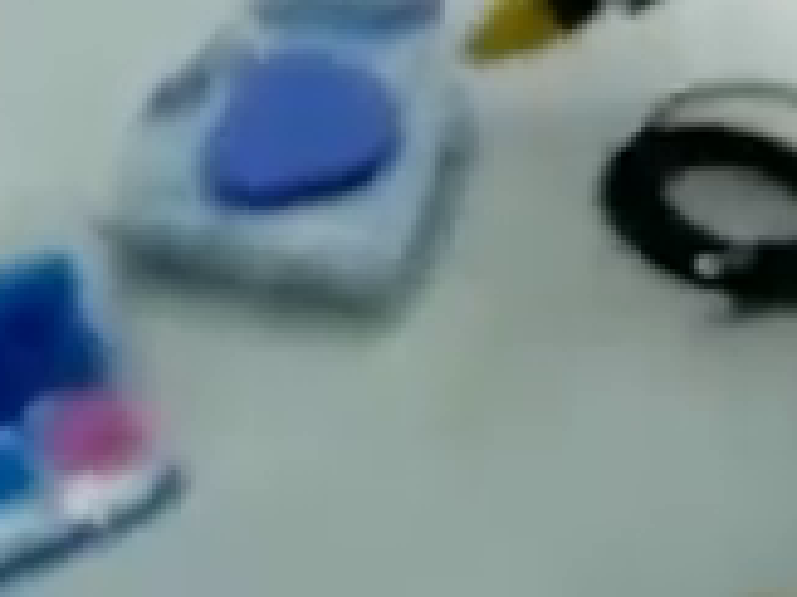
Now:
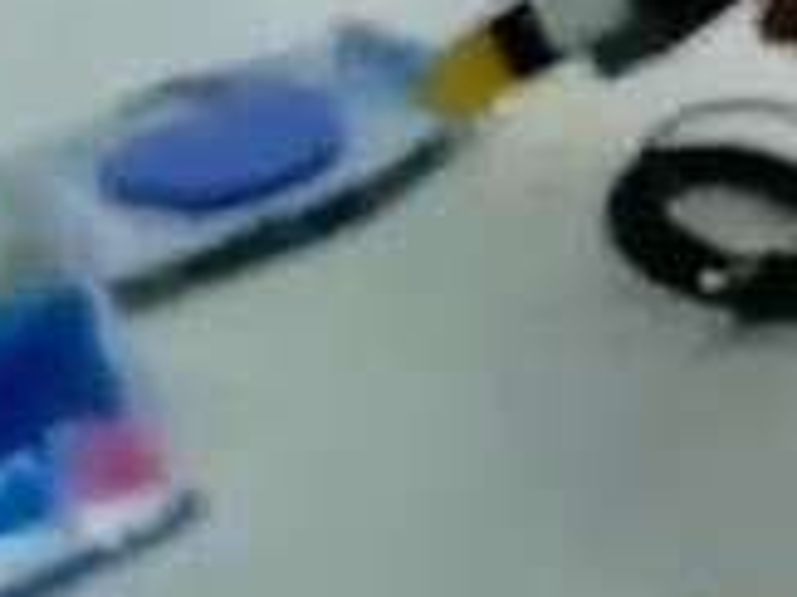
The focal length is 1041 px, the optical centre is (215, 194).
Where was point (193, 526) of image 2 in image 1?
[177, 503]
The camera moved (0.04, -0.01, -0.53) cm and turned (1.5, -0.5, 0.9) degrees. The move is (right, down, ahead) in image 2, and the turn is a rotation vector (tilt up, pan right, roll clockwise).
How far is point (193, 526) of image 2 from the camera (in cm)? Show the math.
In image 1: (177, 503)
Lens distortion: too large to triangulate
Depth: about 28.4 cm
